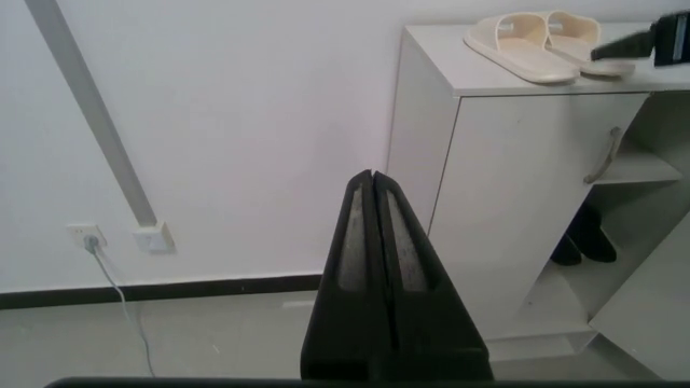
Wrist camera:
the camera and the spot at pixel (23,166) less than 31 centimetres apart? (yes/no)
No.
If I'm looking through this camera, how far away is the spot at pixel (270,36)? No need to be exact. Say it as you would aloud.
Fifty-eight centimetres.
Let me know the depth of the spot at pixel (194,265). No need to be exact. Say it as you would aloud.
Eighty-nine centimetres.
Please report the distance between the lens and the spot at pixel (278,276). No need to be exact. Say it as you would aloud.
Ninety-five centimetres.
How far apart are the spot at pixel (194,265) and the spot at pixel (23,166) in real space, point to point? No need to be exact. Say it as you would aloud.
Forty centimetres.
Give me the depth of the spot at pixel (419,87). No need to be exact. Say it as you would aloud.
Fifty-one centimetres.
